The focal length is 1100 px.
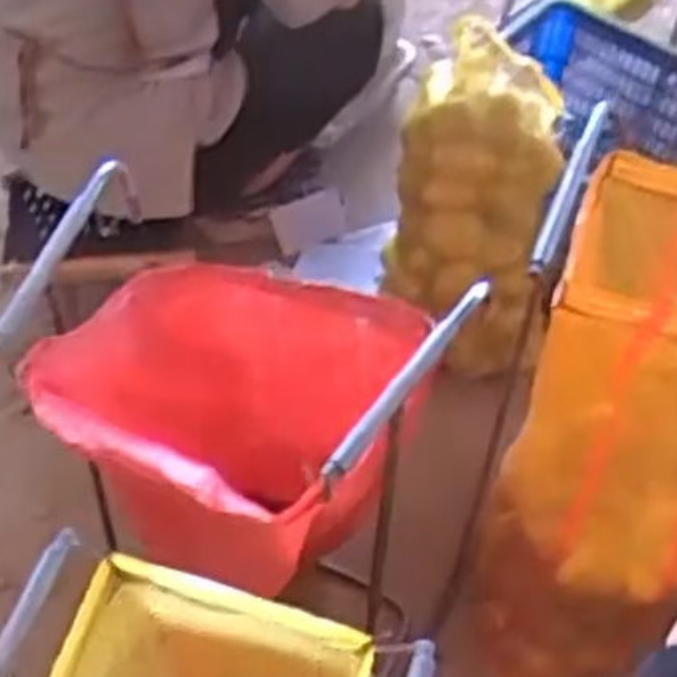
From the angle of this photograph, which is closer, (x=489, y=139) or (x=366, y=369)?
(x=366, y=369)

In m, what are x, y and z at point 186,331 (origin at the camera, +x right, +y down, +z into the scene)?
(-0.135, -0.006, 0.966)

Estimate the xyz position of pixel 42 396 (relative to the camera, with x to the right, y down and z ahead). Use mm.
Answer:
(-221, 44, 808)

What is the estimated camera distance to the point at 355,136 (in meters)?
1.769

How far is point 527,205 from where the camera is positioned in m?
1.440

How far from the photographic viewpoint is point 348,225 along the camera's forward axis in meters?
1.812

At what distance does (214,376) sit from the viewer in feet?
3.355

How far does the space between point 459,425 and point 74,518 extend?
54.1 centimetres

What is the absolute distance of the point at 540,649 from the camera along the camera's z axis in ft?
4.255

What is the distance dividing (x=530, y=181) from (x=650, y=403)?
41.8 cm

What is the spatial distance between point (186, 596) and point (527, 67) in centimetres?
94.7

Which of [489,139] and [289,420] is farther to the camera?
[489,139]

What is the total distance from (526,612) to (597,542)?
159 millimetres

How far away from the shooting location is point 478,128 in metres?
1.401

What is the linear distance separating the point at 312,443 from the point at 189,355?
0.655ft

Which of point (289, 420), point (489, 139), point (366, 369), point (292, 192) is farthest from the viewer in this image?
point (292, 192)

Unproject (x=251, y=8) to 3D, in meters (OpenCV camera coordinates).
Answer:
(-0.110, -0.407, 1.389)

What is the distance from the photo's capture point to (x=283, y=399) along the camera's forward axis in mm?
1084

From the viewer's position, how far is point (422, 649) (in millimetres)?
674

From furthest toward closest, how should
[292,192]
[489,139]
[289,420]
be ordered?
[292,192] → [489,139] → [289,420]

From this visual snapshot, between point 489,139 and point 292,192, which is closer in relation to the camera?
point 489,139

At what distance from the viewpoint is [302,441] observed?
3.681 feet

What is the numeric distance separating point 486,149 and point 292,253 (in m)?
0.458
